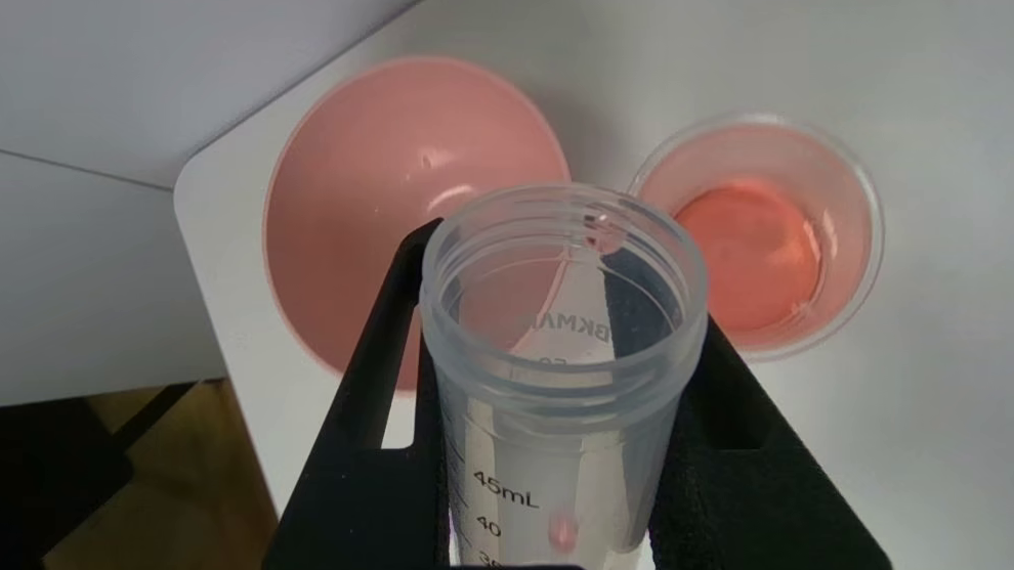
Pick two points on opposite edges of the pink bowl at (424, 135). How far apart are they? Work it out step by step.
Real size: about 14.3 cm
Opposite edges: (272, 286), (510, 84)
Size in pixels = sqrt((510 - 272)^2 + (286 - 84)^2) = 312 px
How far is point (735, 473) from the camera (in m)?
0.074
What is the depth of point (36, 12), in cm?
27.3
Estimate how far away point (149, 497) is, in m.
1.315
